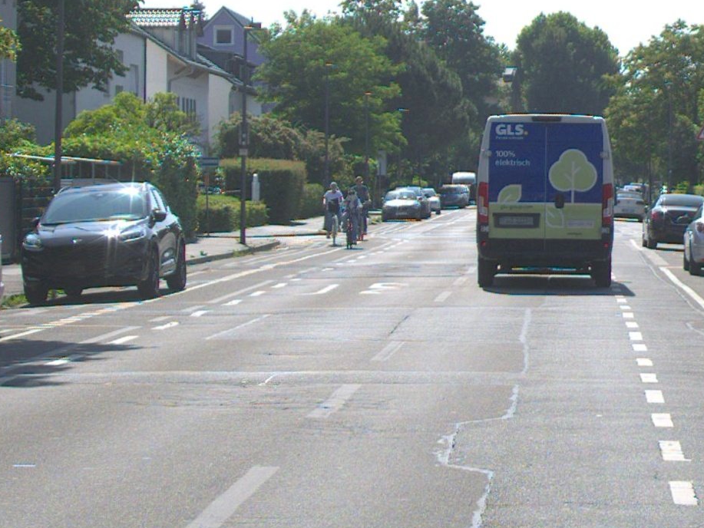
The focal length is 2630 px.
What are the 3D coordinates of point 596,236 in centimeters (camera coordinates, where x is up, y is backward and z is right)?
(39, -3810, 354)

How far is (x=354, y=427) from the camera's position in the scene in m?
16.3

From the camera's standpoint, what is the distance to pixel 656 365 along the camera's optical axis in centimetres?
2218

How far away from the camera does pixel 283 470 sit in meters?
13.7

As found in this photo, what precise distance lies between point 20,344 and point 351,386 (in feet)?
20.9

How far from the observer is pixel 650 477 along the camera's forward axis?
1367cm

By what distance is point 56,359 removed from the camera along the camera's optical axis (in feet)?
74.7

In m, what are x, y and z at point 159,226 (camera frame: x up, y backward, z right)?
(0.52, -37.05, -2.70)

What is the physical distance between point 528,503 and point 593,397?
6.12m

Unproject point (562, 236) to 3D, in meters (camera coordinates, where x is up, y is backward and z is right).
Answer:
(0.40, -38.21, 3.06)

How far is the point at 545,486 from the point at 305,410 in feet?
13.9

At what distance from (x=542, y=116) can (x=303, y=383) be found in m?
18.7

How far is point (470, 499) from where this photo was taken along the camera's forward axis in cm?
1255

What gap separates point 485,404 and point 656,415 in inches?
49.3

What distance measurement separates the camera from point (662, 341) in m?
25.5

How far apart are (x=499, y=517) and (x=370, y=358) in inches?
423

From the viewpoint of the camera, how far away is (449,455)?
14.7 metres

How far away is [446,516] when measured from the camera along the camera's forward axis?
1206 centimetres
